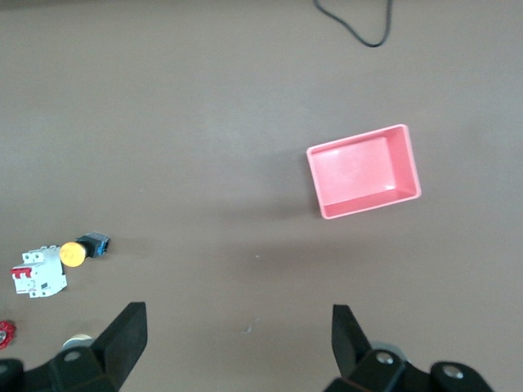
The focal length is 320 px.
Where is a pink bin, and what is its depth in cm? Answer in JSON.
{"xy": [364, 171], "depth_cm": 52.0}
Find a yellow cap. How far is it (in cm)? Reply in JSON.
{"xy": [73, 253], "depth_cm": 47.8}
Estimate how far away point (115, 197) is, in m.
0.546
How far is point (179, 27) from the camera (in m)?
0.511
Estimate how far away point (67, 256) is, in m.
0.479
